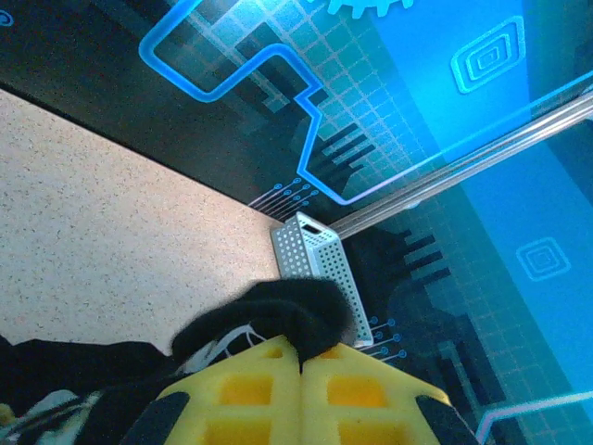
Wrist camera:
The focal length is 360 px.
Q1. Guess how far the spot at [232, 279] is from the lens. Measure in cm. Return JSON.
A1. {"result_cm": 63.8}

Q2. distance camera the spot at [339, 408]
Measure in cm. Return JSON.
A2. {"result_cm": 6.0}

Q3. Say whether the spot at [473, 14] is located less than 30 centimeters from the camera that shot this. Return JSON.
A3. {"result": false}

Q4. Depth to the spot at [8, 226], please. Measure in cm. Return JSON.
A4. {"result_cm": 37.1}

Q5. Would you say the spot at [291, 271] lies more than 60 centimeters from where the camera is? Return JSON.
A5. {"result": true}

